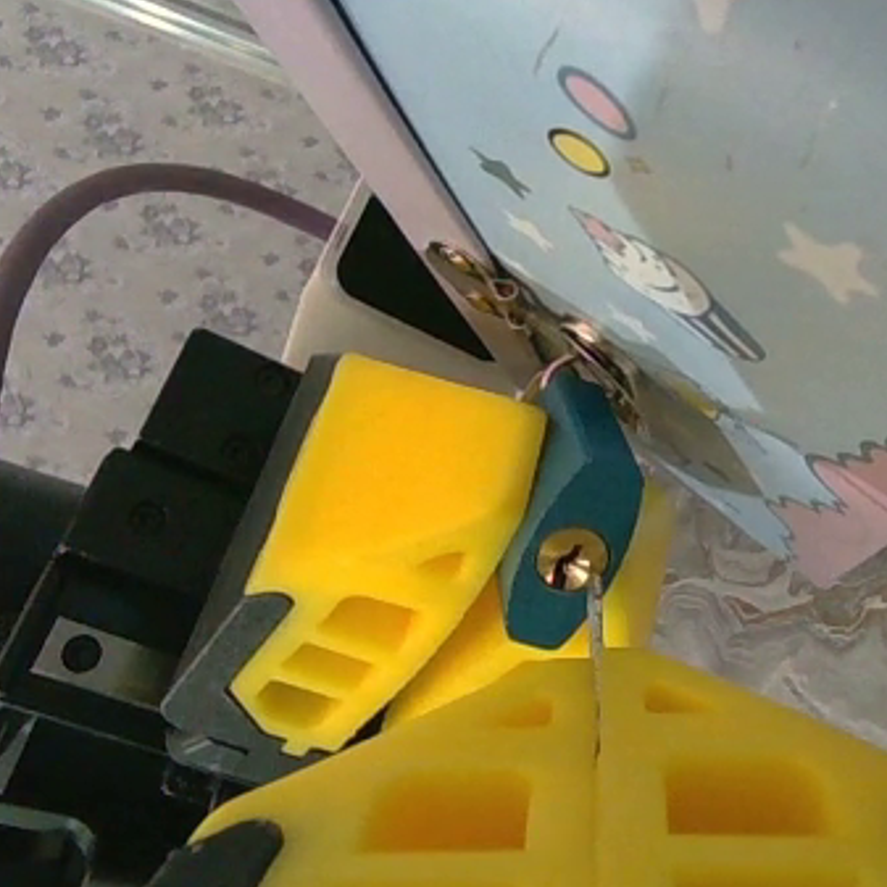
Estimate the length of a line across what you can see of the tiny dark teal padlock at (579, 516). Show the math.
Physical size ≈ 1.3 cm
Edge pixels: (531, 505), (633, 529)
Size in the image = sqrt((633 - 531)^2 + (529 - 505)^2) = 105 px
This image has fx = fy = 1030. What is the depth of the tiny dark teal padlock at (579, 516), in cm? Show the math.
Depth = focal length * physical size / size in the image = 1030 * 1.3 / 105 = 12.8 cm
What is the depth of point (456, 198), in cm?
11.2
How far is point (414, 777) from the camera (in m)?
0.072
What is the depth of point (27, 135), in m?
0.800
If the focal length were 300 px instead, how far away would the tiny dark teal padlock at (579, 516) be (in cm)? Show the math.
Depth = focal length * physical size / size in the image = 300 * 1.3 / 105 = 3.7 cm
